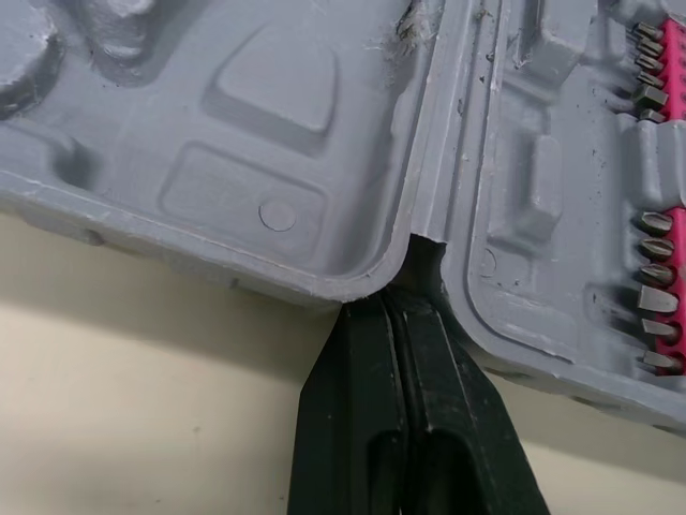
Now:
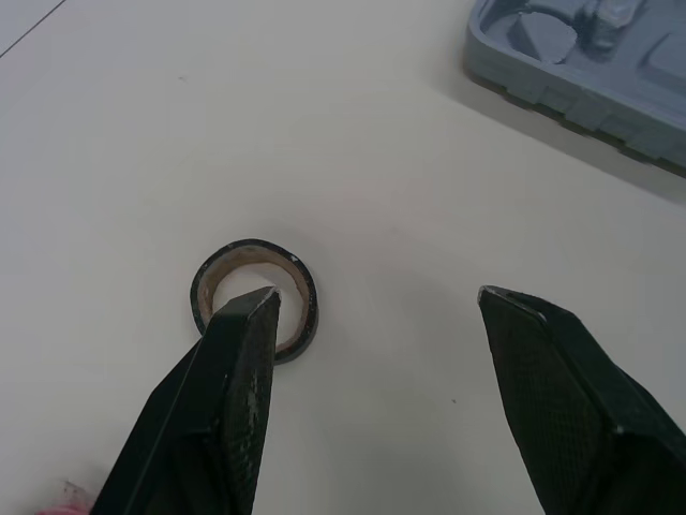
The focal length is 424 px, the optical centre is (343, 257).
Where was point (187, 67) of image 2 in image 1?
out of view
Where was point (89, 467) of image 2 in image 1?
out of view
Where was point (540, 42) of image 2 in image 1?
out of view
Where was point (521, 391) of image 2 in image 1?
on the gripper
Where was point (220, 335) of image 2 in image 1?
on the gripper
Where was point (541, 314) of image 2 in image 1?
on the gripper
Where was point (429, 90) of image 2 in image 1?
out of view
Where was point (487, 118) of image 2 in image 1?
out of view
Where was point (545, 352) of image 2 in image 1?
on the gripper
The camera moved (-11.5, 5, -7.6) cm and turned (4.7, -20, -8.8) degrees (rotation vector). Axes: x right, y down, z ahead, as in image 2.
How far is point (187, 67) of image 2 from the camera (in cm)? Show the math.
Match in image 1: out of view, so can't triangulate
Depth by eye: about 19.5 cm
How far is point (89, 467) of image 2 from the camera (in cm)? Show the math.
Match in image 1: out of view, so can't triangulate
Depth by eye: about 13.1 cm
